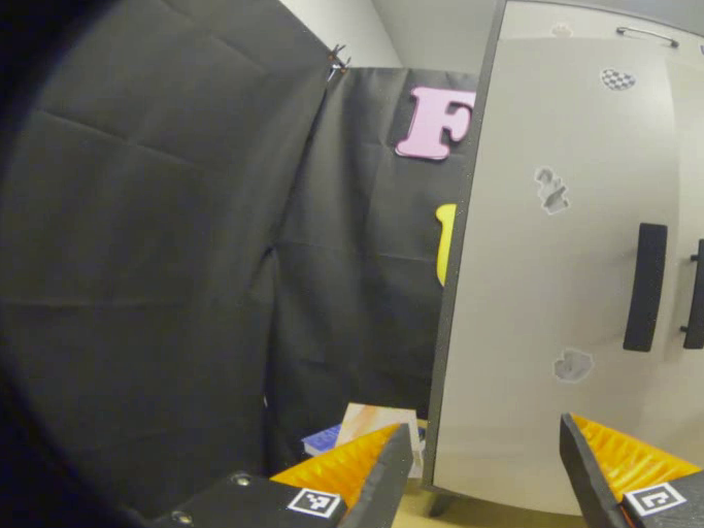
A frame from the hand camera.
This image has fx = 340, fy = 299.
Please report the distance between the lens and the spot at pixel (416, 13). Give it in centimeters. 188.6 cm.
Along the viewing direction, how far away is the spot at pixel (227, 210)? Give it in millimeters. 998 mm.
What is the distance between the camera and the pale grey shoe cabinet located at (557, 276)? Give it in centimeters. 32.9 cm.
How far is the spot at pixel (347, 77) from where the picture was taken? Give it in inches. 49.1 in.
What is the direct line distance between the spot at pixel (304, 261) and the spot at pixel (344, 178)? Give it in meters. 0.364 m.
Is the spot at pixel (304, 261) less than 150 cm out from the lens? Yes.
